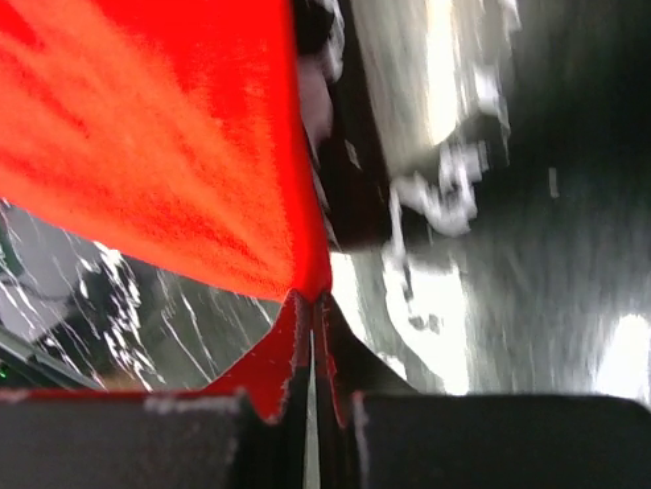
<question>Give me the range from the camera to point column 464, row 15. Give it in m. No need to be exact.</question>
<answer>Close to 0.10 meters.</answer>
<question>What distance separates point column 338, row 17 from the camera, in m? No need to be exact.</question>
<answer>Looks like 0.11 meters.</answer>
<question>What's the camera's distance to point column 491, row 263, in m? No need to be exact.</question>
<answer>Looks like 0.13 meters.</answer>
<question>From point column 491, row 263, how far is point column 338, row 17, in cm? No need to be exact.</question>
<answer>I get 7 centimeters.</answer>
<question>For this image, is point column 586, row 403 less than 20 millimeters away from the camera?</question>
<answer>no</answer>
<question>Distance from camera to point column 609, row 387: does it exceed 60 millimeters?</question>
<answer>yes</answer>
